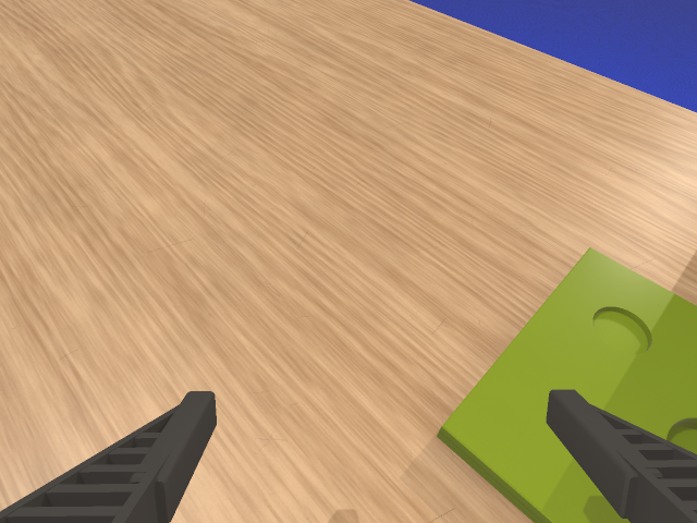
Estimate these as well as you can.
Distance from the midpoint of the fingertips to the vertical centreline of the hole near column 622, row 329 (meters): 0.126
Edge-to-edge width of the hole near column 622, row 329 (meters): 0.024
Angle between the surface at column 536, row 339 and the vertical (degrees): 90
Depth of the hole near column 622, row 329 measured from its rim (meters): 0.003
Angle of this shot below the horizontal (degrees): 49
